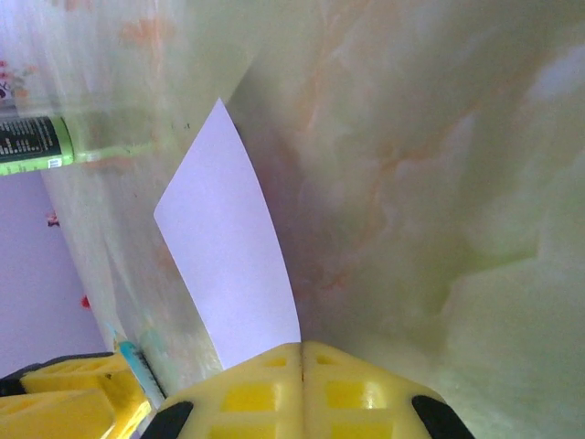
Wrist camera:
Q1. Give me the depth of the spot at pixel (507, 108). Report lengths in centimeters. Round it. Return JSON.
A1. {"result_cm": 6}

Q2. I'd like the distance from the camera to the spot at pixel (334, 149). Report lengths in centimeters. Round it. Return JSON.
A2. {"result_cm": 9}

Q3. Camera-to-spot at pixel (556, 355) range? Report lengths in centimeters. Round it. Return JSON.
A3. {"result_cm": 7}

